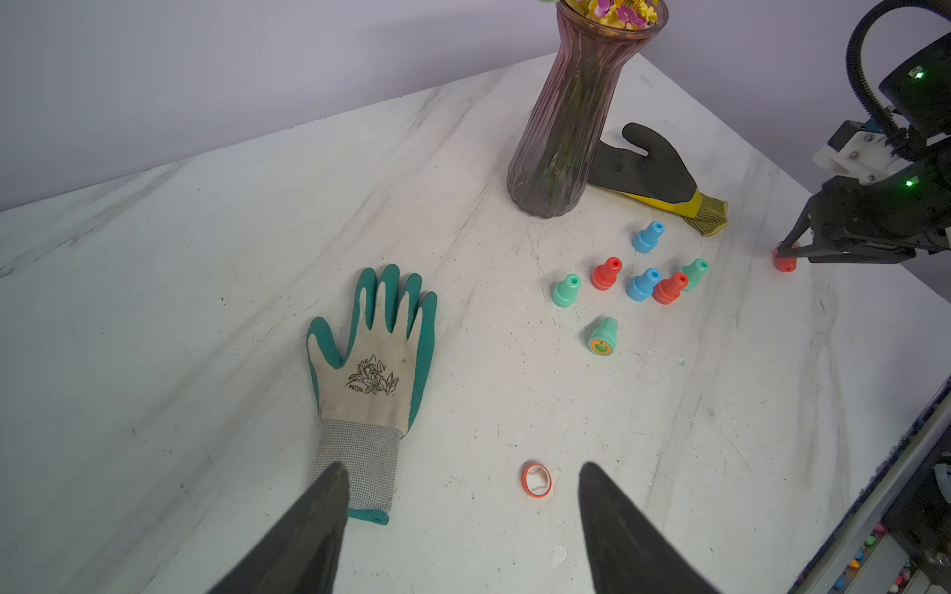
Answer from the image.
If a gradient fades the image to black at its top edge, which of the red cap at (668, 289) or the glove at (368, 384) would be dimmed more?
the red cap
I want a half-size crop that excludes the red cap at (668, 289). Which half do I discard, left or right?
right
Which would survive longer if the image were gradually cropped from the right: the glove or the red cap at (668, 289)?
the glove
